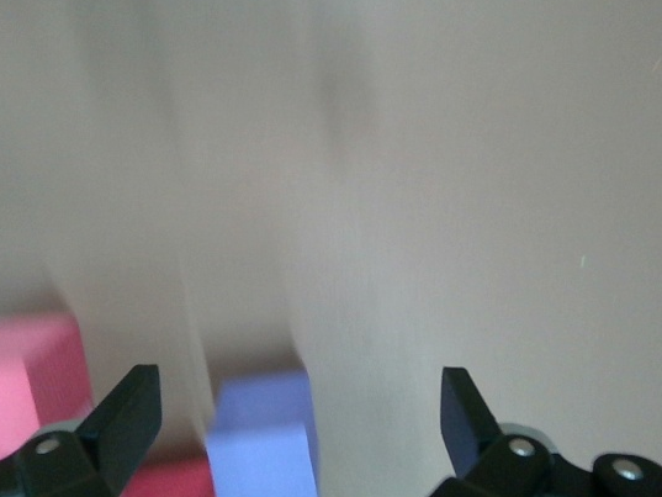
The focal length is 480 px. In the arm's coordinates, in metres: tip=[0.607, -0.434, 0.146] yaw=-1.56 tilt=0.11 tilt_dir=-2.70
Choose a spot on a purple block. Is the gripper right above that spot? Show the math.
Purple block: at (261, 443)
Where the gripper would land: (304, 265)
Gap right in the picture ≈ -0.024 m
Gap up in the picture ≈ -0.077 m
Picture right, in the arm's axes = (cos(yaw), sin(yaw)) = (cos(-1.56), sin(-1.56)) = (0.011, -1.000)
Picture up, in the arm's axes = (-sin(yaw), cos(yaw)) = (1.000, 0.011)
Move = gap right × picture right + gap up × picture up = -0.024 × (0.011, -1.000) + (-0.077) × (1.000, 0.011) = (-0.077, 0.023) m
Goal = tip + move = (0.607, -0.434) + (-0.077, 0.023) = (0.530, -0.411) m
Length of the move = √((-0.077)² + 0.023²) = 0.080 m
Lined up (within 0.02 m)? 0.080 ≥ 0.02, so no
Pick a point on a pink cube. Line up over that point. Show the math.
Pink cube: at (10, 380)
Where the gripper would land: (304, 265)
Gap right in the picture ≈ -0.159 m
Gap up in the picture ≈ -0.042 m
Picture right, in the arm's axes = (cos(yaw), sin(yaw)) = (cos(-1.56), sin(-1.56)) = (0.011, -1.000)
Picture up, in the arm's axes = (-sin(yaw), cos(yaw)) = (1.000, 0.011)
Move = gap right × picture right + gap up × picture up = -0.159 × (0.011, -1.000) + (-0.042) × (1.000, 0.011) = (-0.044, 0.159) m
Goal = tip + move = (0.607, -0.434) + (-0.044, 0.159) = (0.563, -0.275) m
Length of the move = √((-0.044)² + 0.159²) = 0.165 m
Lined up before moving (within 0.02 m)? 0.165 ≥ 0.02, so no
